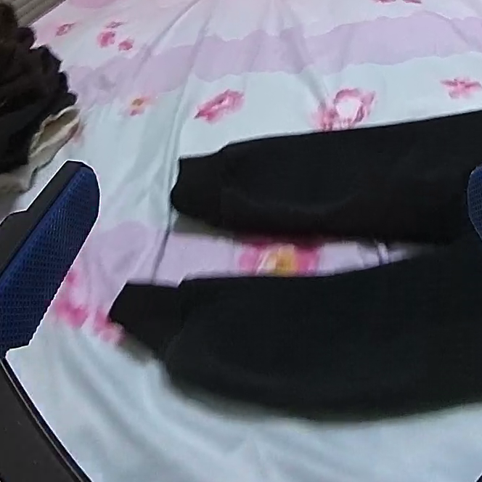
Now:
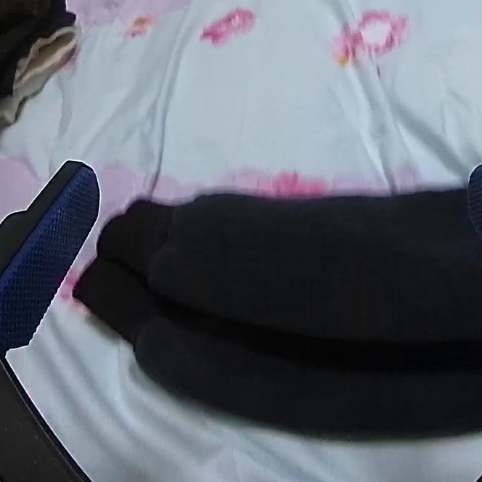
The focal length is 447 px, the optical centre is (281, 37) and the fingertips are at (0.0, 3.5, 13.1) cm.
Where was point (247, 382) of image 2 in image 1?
[261, 380]
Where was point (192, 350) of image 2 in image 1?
[214, 358]
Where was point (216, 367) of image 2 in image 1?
[235, 370]
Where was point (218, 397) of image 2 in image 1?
[239, 393]
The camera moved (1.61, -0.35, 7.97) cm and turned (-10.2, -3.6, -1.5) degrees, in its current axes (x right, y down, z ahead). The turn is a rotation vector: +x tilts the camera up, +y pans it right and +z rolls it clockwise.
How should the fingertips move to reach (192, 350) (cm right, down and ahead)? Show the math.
Same point in image 1: (214, 358)
Lens distortion: too large to triangulate
Depth ≈ 20.5 cm
Right of the camera ≈ -5.0 cm
Down from the camera ≈ 17.8 cm
Offset = (right, down, depth) − fingertips = (-5.0, 17.8, 20.5) − (0.0, 3.5, 13.1) = (-5.0, 14.3, 7.4) cm
Is that point where the fingertips would close? no
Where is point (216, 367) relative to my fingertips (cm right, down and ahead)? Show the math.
Same point in image 1: (235, 370)
Lens distortion: too large to triangulate
Depth ≈ 19.6 cm
Right of the camera ≈ -3.6 cm
Down from the camera ≈ 18.3 cm
Offset = (right, down, depth) − fingertips = (-3.6, 18.3, 19.6) − (0.0, 3.5, 13.1) = (-3.6, 14.8, 6.5) cm
Is that point where the fingertips would close? no
